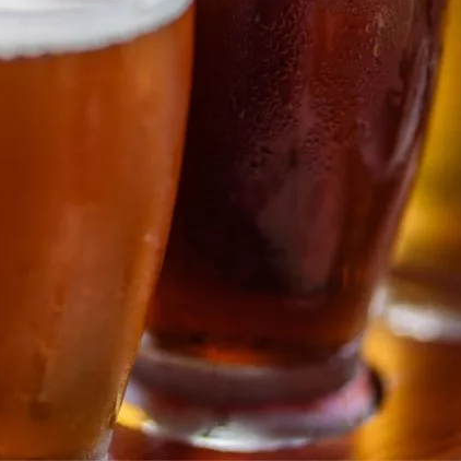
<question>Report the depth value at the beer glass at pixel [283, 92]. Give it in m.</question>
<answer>0.38 metres, roughly.</answer>
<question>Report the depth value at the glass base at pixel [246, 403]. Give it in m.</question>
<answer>0.41 metres, roughly.</answer>
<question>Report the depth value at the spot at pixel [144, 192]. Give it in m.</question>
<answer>0.35 metres, roughly.</answer>
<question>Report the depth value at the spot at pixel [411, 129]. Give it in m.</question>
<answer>0.40 metres, roughly.</answer>
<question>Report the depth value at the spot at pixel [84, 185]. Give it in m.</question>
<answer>0.34 metres, roughly.</answer>
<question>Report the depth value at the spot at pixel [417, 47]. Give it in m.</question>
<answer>0.39 metres, roughly.</answer>
